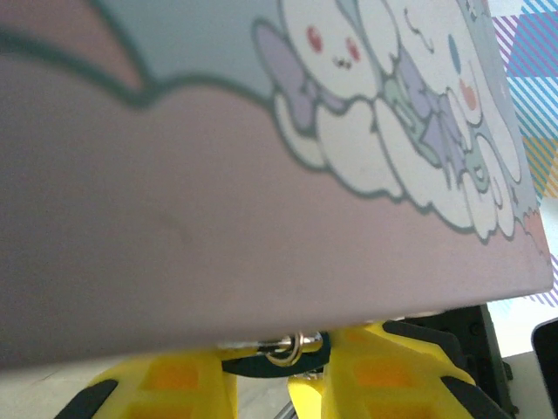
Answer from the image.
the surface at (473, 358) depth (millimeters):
155
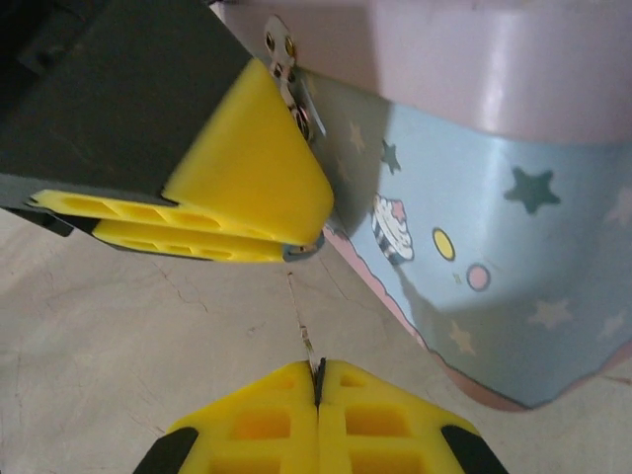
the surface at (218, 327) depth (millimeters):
223
